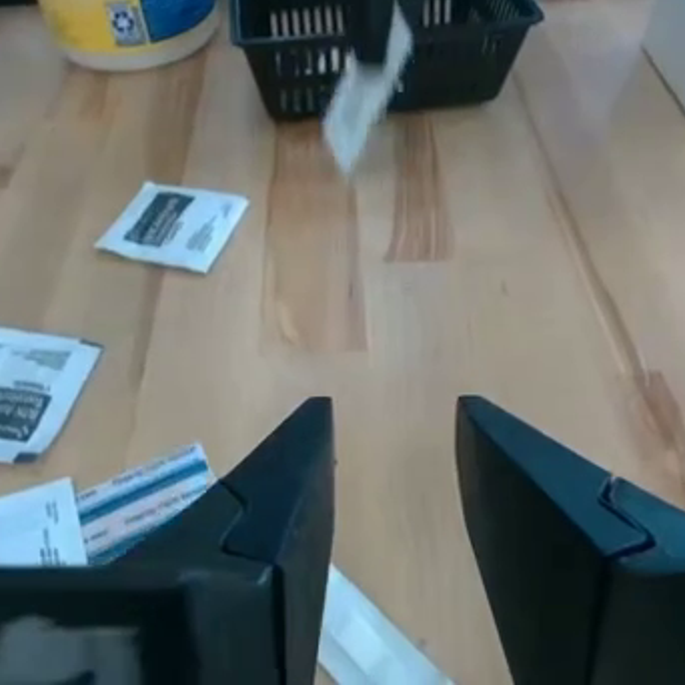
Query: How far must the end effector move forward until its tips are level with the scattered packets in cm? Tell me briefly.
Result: Depth-wise, along the approach, the scattered packets lies in front of the fingers by 12.4cm.
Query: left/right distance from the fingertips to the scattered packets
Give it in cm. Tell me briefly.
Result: The left/right gap between the gripper fingers and the scattered packets measures 13.8cm left.
